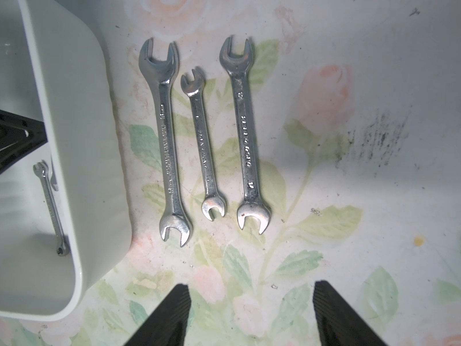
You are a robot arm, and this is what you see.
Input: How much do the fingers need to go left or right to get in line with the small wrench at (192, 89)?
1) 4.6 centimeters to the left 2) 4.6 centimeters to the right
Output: 1) 4.6 centimeters to the left
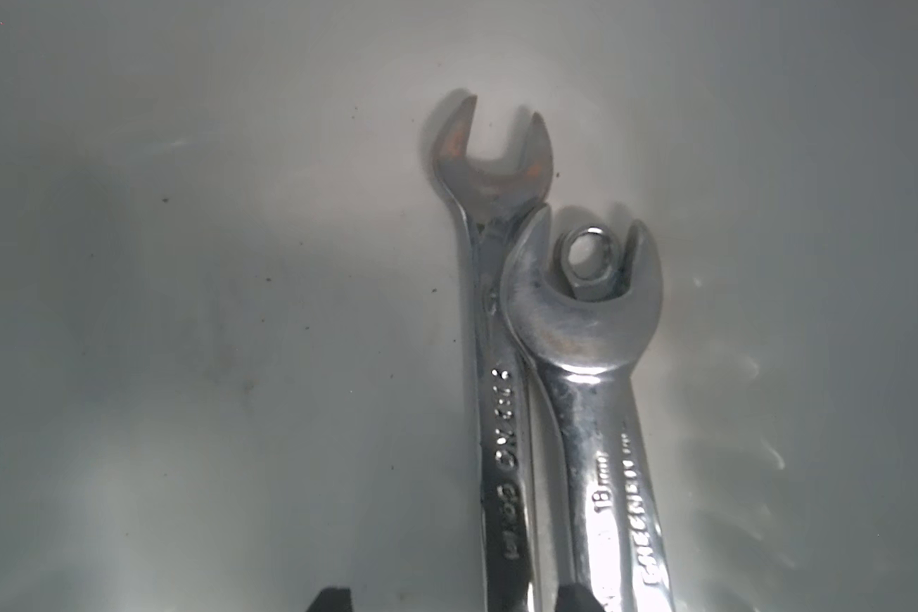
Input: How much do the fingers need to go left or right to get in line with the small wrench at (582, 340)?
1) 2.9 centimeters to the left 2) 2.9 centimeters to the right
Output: 2) 2.9 centimeters to the right
